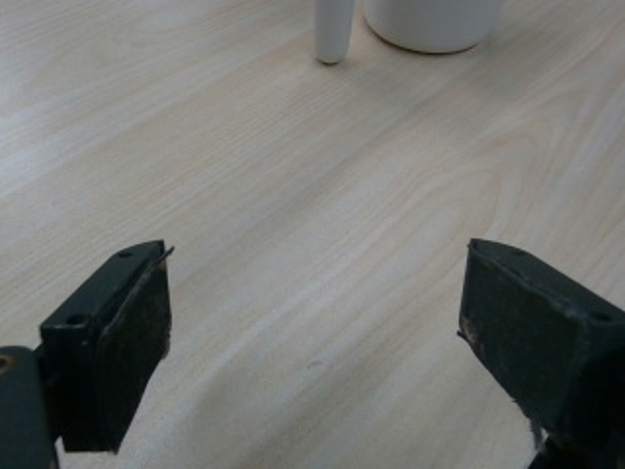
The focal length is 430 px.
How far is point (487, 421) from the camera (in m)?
0.12
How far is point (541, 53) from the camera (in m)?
0.22
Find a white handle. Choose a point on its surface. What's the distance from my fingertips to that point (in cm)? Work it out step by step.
Where the fingertips would meet: pixel (319, 262), depth ~ 11.4 cm
White handle: pixel (327, 36), depth ~ 20.5 cm
Ahead = object depth - fingertip depth = 20.5 - 11.4 = 9.1 cm
Right of the fingertips ~ 1.2 cm
Down from the fingertips ~ -10.4 cm
Total distance = sqrt(ahead**2 + right**2 + down**2) = sqrt(9.1**2 + 1.2**2 + (-10.4)**2) = 13.9 cm
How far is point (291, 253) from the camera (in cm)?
15.2
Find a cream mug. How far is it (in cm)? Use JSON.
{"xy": [436, 26], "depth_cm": 20.7}
